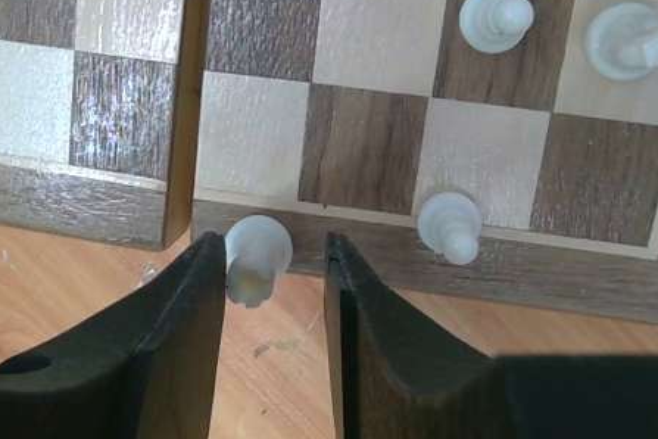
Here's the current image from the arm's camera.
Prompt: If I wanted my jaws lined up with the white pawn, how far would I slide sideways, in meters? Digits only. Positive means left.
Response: 0.005

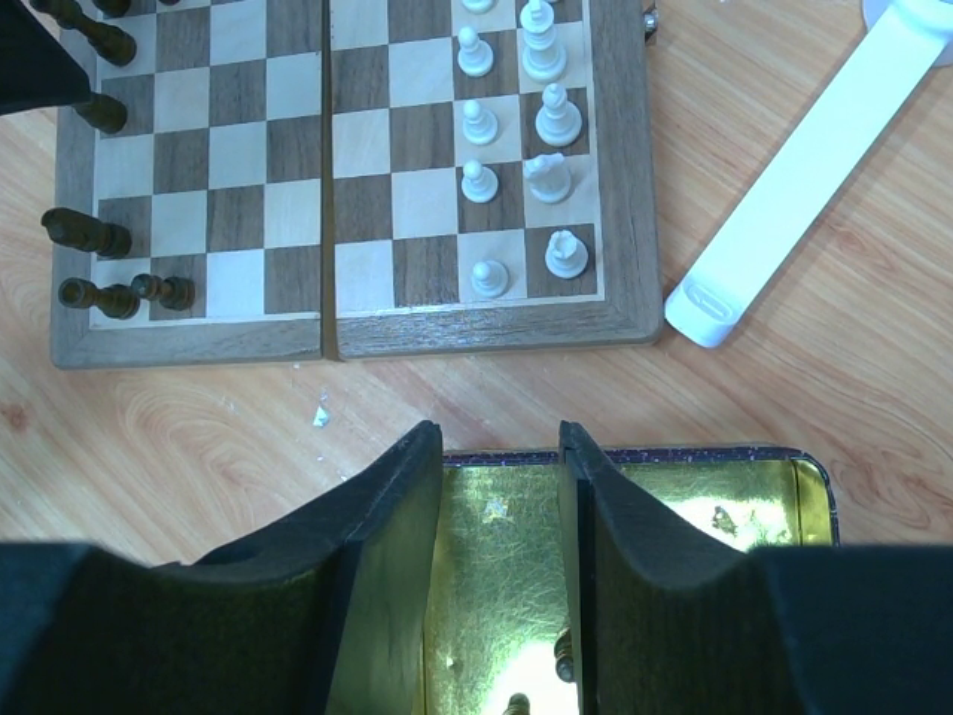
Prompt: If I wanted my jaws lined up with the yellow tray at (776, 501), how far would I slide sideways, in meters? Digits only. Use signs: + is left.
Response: -0.114

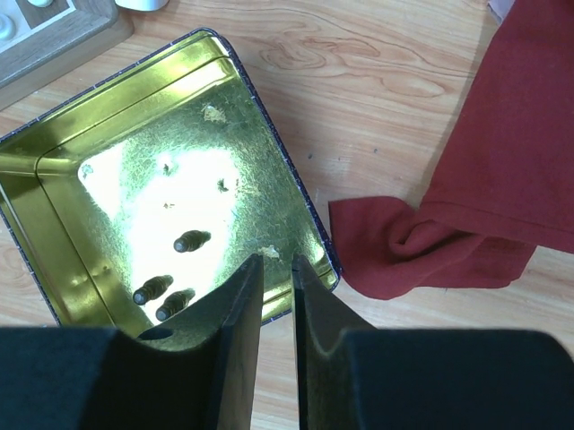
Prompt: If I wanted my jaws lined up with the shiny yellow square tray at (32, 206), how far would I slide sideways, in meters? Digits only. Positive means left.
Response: 0.170

